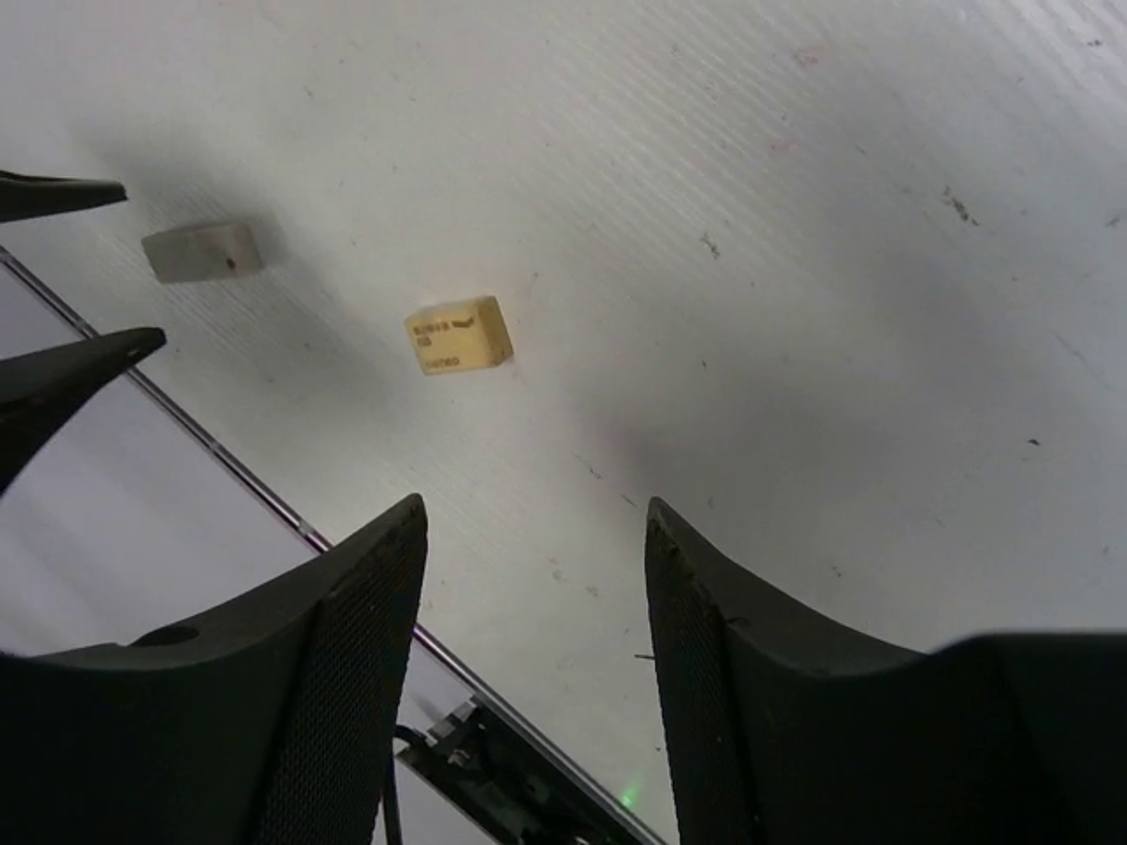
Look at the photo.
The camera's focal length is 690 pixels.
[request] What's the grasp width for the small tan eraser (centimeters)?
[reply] 2.2 cm
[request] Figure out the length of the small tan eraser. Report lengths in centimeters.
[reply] 3.4 cm
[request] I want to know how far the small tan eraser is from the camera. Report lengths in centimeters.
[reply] 23.4 cm
